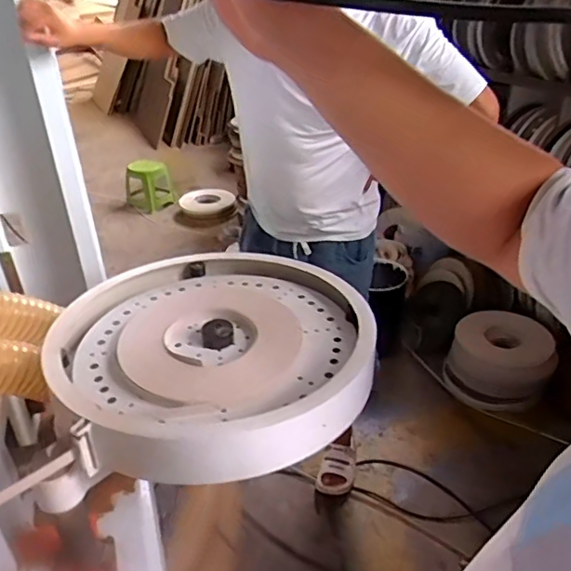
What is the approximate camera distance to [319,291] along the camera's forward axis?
128.4 cm

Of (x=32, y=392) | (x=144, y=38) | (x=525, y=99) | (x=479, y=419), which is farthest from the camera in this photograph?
(x=525, y=99)

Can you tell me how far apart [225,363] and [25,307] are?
1.687ft

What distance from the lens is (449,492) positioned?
6.357 feet

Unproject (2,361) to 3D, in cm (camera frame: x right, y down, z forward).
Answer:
(-55.2, 14.8, 106.3)

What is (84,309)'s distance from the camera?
119.9cm

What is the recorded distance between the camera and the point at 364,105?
384 mm

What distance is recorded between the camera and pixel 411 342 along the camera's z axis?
8.162ft

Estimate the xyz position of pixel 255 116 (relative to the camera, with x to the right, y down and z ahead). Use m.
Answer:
(-0.069, -0.383, 1.238)

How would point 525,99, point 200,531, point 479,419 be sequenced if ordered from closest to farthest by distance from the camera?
1. point 200,531
2. point 479,419
3. point 525,99

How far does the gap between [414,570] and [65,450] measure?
126.7cm

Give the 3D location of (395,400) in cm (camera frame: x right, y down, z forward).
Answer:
(45.9, 47.8, 226.9)

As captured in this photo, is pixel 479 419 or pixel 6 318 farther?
pixel 479 419

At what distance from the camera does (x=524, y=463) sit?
2.02 metres

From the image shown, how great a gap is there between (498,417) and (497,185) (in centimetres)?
198.7

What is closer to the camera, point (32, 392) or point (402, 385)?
point (32, 392)

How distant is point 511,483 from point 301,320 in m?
1.26

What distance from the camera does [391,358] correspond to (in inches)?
96.33

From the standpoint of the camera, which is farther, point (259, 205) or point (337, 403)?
point (259, 205)

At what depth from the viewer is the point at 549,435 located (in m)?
2.09

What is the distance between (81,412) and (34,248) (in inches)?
34.09

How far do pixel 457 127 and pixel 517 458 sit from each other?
6.411 feet

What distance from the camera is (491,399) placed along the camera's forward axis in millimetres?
2234
